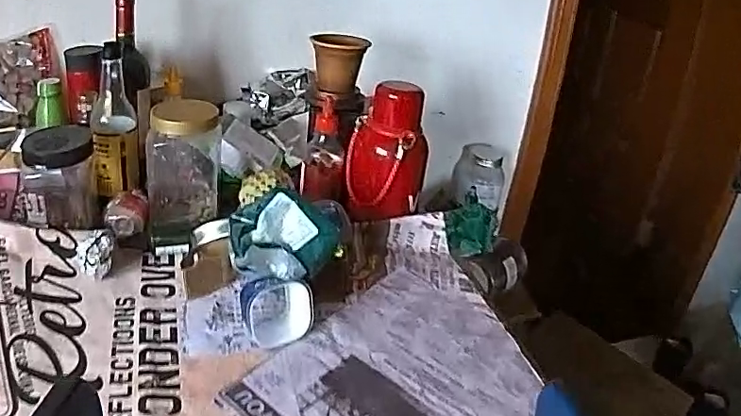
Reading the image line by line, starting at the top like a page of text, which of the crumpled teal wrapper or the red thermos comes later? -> the crumpled teal wrapper
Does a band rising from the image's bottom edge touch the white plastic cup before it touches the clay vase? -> yes
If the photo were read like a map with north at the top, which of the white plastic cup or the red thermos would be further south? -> the white plastic cup
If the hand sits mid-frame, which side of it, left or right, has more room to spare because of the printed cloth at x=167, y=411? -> right
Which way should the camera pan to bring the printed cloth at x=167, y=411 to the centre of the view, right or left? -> left
